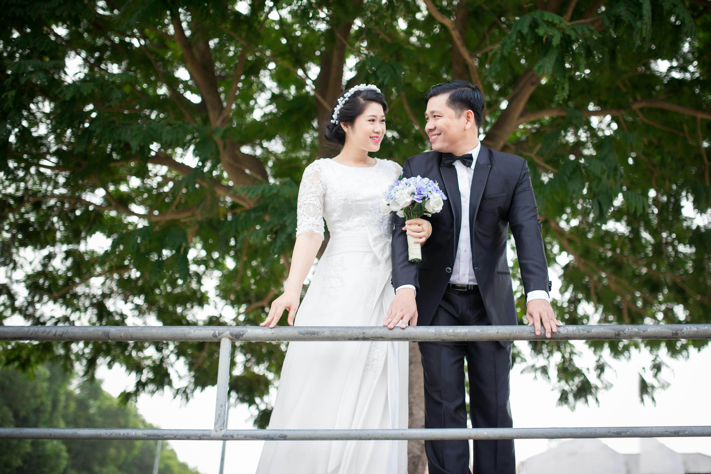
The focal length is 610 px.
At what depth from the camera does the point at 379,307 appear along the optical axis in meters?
3.28

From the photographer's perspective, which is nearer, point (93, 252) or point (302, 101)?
point (302, 101)

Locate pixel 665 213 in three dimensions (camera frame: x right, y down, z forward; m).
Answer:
(3.72, -0.28, 7.25)

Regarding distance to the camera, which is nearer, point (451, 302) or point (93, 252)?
point (451, 302)

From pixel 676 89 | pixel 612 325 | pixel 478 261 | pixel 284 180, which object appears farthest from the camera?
pixel 676 89

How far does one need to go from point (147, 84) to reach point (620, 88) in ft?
17.6

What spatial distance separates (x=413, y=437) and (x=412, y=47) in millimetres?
4827

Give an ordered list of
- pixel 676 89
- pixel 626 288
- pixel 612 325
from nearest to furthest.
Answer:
pixel 612 325 < pixel 676 89 < pixel 626 288

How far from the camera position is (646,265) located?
8.11 m

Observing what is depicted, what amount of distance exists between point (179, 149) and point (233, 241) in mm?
2332

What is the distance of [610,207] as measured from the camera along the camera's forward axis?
5320 mm

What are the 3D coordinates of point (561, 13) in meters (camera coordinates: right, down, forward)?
(2.00, -2.17, 5.87)

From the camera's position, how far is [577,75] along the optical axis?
228 inches

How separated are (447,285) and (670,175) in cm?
532

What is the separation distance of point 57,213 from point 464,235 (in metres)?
5.93

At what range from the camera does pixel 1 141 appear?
5.04 metres

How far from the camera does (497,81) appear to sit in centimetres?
615

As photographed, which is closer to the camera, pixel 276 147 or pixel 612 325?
pixel 612 325

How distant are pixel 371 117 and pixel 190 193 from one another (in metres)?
2.98

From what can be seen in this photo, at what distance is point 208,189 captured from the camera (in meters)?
5.71

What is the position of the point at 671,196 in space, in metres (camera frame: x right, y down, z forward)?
(3.71, -0.48, 7.11)

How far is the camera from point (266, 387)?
359 inches

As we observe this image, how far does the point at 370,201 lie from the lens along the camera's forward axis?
3.41 metres
